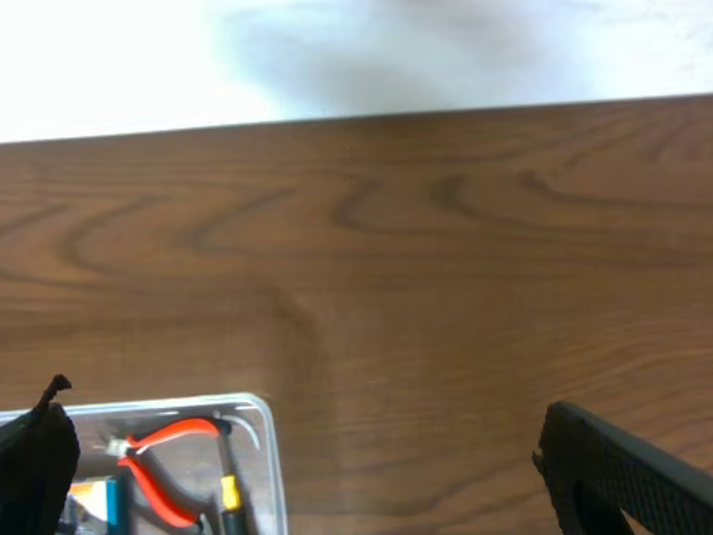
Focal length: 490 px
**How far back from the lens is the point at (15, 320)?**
Depth: 385mm.

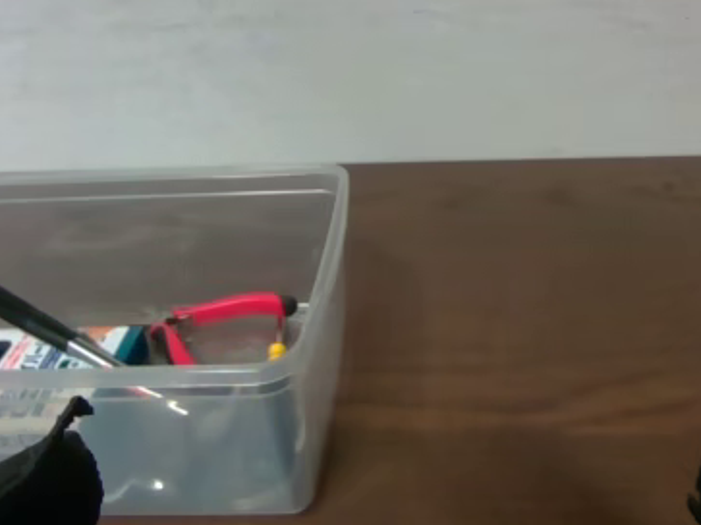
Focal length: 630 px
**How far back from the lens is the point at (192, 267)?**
Depth: 426mm.

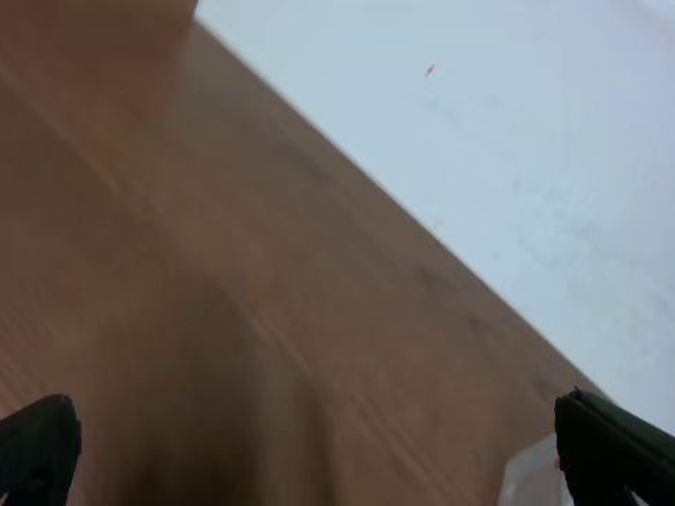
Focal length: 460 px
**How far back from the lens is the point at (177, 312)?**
Depth: 358mm.

